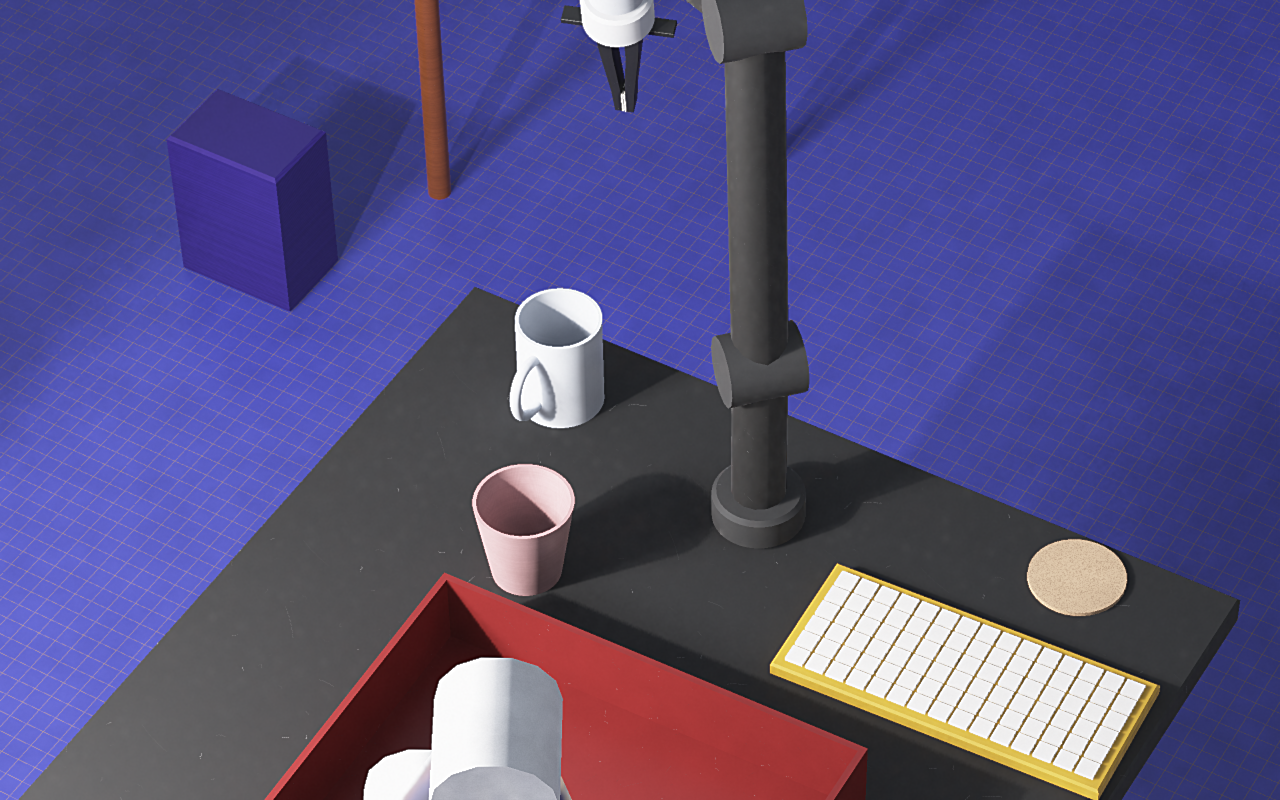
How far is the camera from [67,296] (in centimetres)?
462.3

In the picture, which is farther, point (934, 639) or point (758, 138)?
point (934, 639)

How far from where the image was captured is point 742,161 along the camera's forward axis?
3.148 metres

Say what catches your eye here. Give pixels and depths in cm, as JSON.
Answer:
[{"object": "coaster", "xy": [1077, 577], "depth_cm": 339.5}, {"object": "keyboard", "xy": [966, 681], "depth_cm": 329.7}]

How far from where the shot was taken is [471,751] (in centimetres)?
250.4

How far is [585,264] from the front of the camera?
4.649m

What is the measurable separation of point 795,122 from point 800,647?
159.0cm

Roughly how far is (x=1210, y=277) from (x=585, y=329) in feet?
4.266

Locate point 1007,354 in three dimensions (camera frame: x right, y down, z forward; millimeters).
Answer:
(424, -53, 4534)

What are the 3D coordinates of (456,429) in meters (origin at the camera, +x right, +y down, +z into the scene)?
(-0.165, 0.027, 3.535)

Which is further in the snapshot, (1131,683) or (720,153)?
(720,153)

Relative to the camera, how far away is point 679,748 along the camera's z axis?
3269mm

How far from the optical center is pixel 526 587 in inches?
133.21

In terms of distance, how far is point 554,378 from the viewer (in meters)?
3.490

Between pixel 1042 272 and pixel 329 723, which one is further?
pixel 1042 272

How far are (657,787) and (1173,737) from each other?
1.046 meters

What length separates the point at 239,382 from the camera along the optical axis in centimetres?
451.9

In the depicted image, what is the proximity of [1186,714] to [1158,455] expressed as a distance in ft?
1.241
